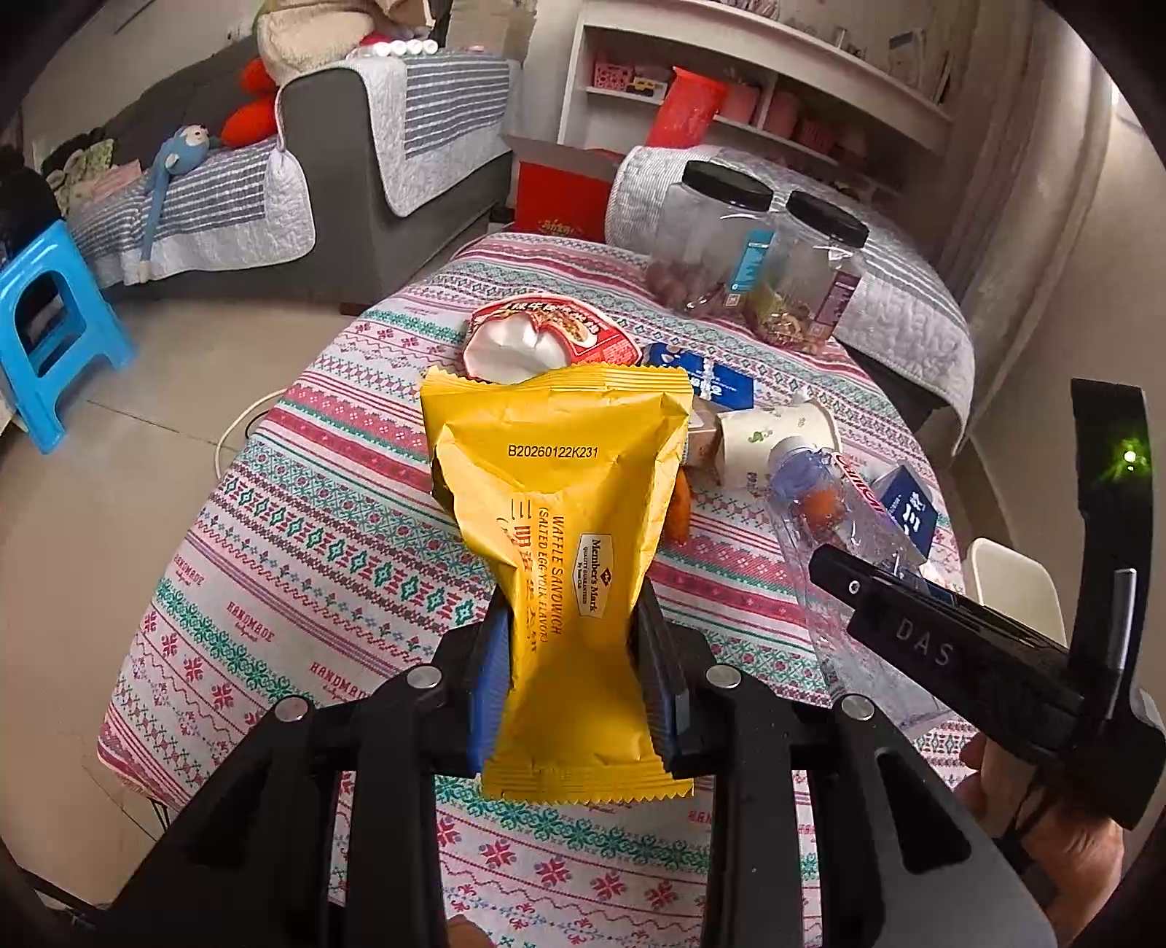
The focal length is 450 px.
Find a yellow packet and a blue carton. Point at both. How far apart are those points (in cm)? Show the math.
Yellow packet: at (556, 469), depth ≈ 11.3 cm
Blue carton: at (718, 383), depth ≈ 35.6 cm
Difference in the image plane ≈ 14.9 cm
Depth difference = 35.6 - 11.3 = 24.3 cm
Straight-line distance = sqrt(difference in the image plane^2 + depth difference^2) = sqrt(14.9^2 + 24.3^2) = 28.5 cm
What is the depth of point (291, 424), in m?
0.290
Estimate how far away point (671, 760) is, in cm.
6.4
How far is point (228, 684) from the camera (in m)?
0.179
